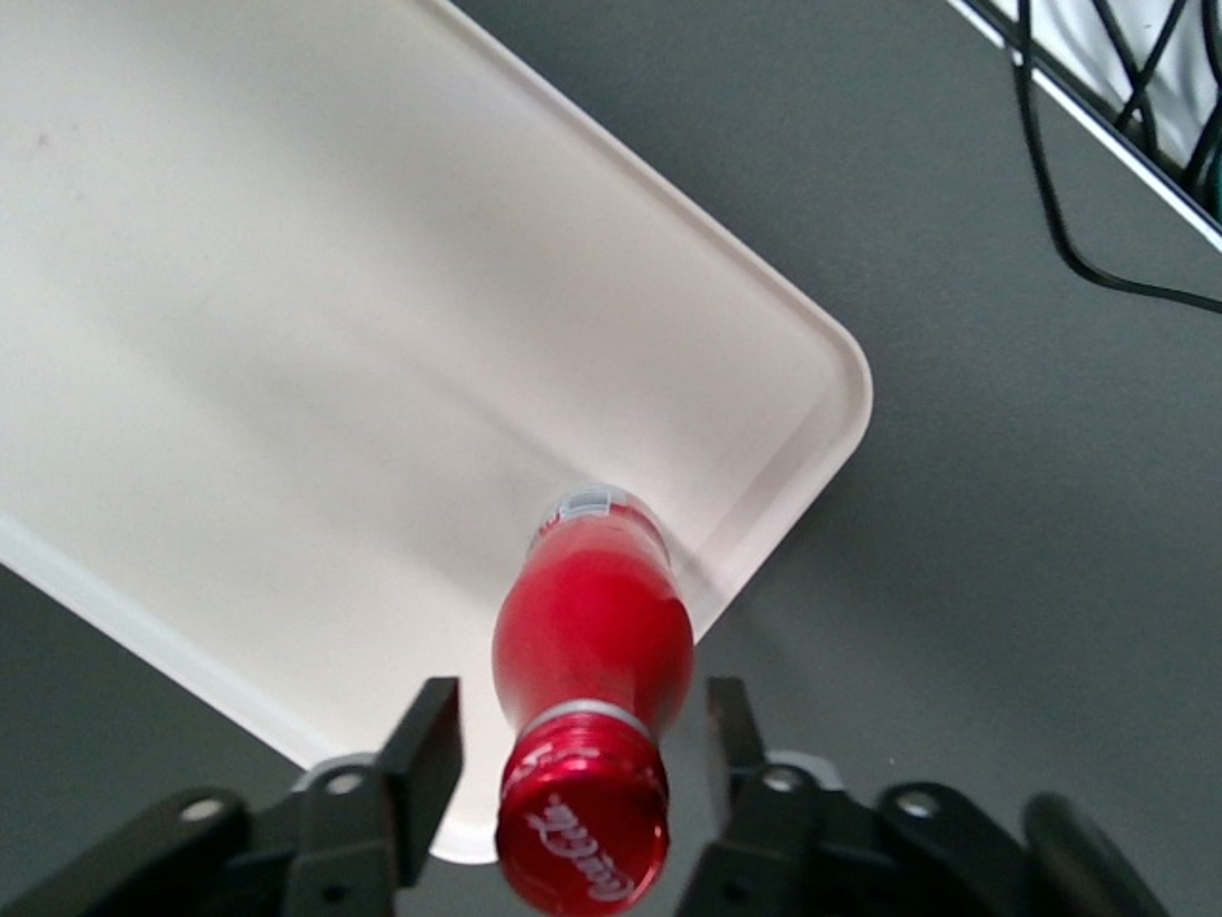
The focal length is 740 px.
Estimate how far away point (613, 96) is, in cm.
26.5
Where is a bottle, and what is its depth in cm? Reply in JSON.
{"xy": [592, 640], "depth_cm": 15.8}
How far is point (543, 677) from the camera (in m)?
0.152
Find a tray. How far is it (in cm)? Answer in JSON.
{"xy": [285, 325], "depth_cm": 27.1}
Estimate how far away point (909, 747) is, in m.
0.302
